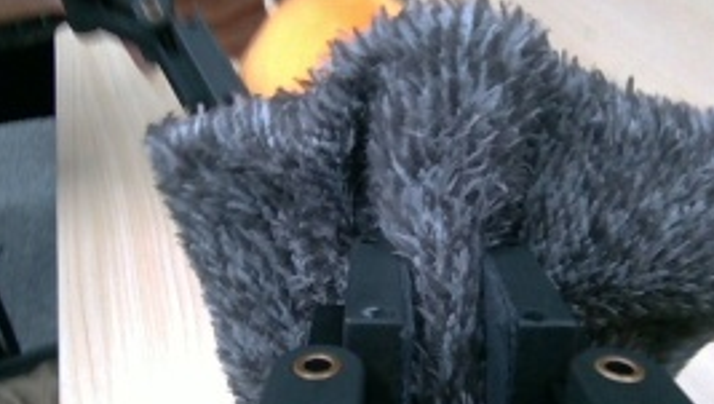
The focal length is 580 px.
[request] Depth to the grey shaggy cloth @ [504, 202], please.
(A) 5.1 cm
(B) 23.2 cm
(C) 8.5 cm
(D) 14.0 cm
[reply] (C) 8.5 cm
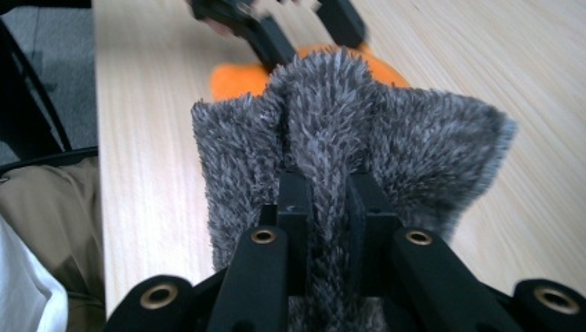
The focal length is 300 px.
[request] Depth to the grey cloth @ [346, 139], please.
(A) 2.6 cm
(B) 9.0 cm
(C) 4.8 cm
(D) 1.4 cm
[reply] (B) 9.0 cm
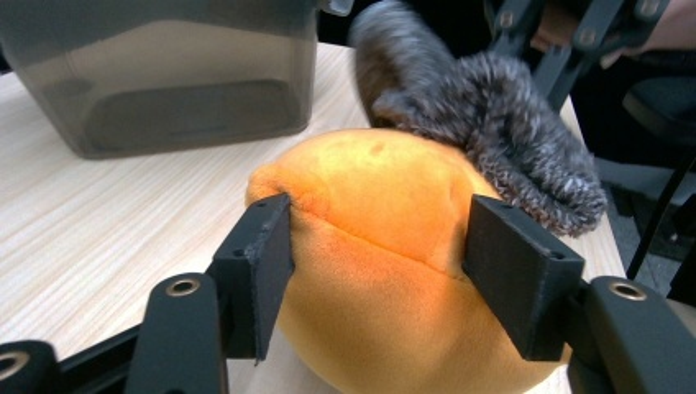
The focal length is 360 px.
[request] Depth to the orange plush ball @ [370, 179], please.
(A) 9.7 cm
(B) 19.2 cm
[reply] (A) 9.7 cm
